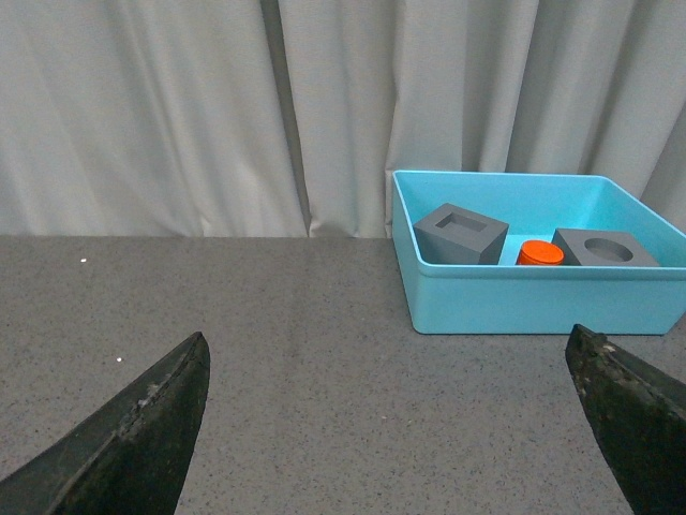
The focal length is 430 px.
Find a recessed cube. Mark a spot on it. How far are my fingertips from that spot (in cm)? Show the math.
Where the fingertips would meet: pixel (385, 341), depth ≈ 10.2 cm
Recessed cube: pixel (453, 235), depth ≈ 50.1 cm
Ahead = object depth - fingertip depth = 50.1 - 10.2 = 39.9 cm
Right of the fingertips ≈ 12.0 cm
Down from the fingertips ≈ -5.2 cm
Total distance = √(ahead² + right² + down²) = √(39.9² + 12.0² + (-5.2)²) = 42.0 cm
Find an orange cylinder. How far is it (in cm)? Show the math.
Position in the image: (534, 252)
Edge pixels: (520, 252), (563, 253)
Apparent size = √((563 - 520)² + (253 - 252)²) = 43 px
Actual size ≈ 4.8 cm
Distance from the camera = focal length · actual size / apparent size = 430 · 4.8 / 43 = 48.0 cm
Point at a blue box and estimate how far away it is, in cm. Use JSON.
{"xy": [506, 297], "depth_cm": 44.5}
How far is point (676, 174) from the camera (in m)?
0.63
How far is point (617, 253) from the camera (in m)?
0.50
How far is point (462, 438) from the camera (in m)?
0.38
